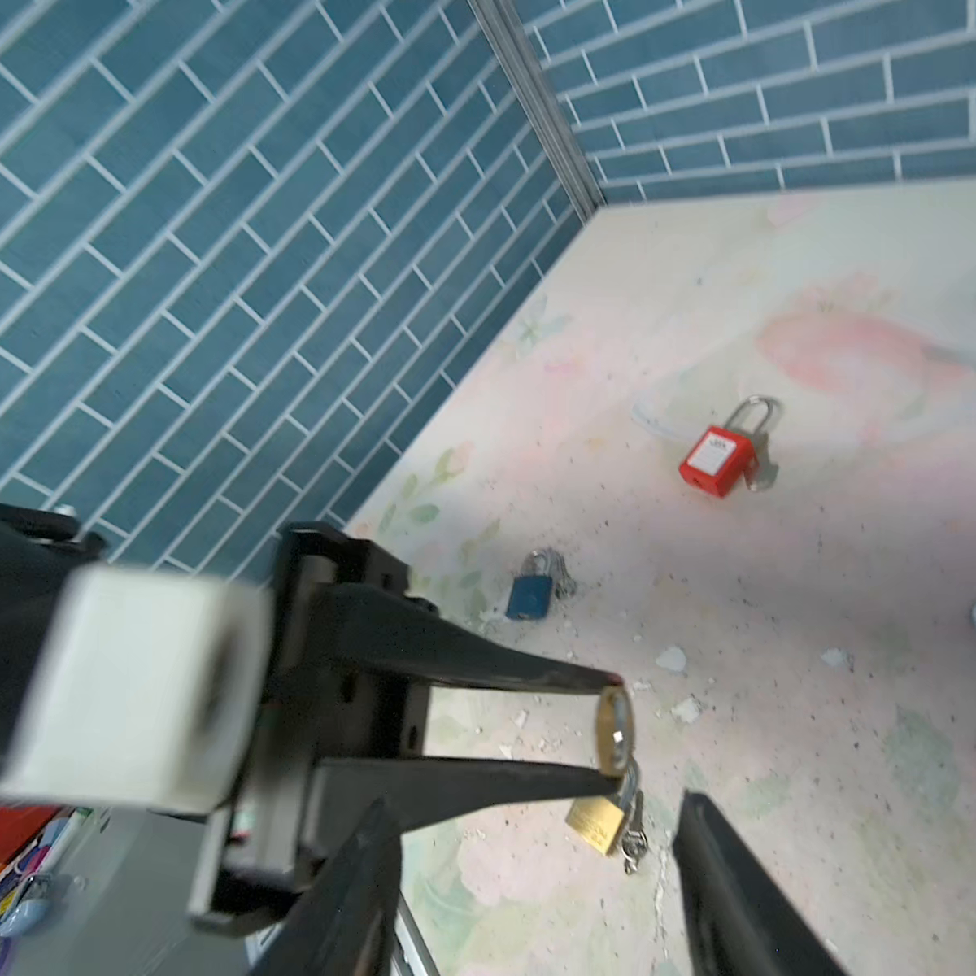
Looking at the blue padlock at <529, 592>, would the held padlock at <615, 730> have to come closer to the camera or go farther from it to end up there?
farther
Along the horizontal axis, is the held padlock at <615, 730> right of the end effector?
Yes.
